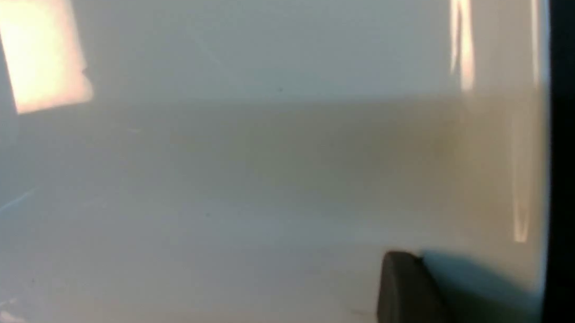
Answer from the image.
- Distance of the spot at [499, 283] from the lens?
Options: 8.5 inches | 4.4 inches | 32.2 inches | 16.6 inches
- 4.4 inches
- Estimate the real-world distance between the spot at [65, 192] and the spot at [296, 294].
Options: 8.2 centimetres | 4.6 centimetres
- 8.2 centimetres
